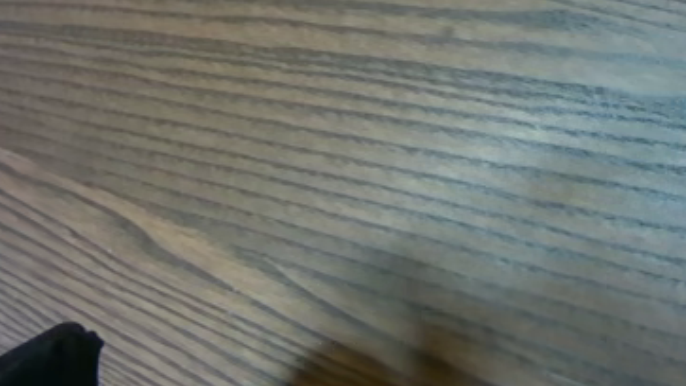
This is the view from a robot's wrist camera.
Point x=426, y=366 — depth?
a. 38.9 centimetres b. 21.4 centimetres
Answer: b.
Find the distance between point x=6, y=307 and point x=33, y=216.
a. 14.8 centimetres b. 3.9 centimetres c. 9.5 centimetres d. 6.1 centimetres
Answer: b.
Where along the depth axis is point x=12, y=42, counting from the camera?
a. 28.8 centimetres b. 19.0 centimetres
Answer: a.
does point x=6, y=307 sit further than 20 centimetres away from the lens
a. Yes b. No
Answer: a.
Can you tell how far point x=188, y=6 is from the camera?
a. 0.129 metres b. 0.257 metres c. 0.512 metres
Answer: b.
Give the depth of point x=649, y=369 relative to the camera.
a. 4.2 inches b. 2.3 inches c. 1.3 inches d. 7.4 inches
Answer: d.
